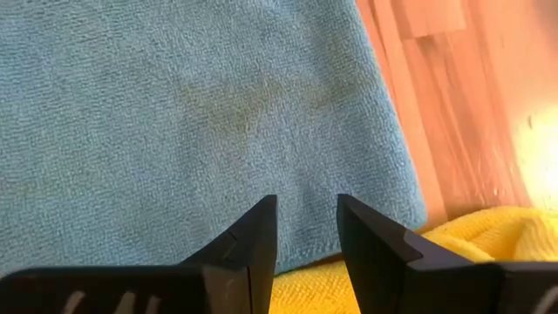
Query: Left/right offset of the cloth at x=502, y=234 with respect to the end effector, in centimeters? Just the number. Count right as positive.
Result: 9.6
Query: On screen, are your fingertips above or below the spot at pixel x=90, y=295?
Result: above
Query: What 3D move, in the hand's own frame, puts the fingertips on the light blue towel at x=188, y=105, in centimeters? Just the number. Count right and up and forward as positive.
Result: [-5.8, 3.0, 4.4]
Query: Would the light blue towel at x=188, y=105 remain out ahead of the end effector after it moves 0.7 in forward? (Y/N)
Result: Y
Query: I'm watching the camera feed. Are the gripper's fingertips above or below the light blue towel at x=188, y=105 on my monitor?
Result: below
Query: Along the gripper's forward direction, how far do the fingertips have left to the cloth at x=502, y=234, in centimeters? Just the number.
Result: 1.9
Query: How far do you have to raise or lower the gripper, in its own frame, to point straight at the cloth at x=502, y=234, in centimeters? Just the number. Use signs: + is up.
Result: -2.7
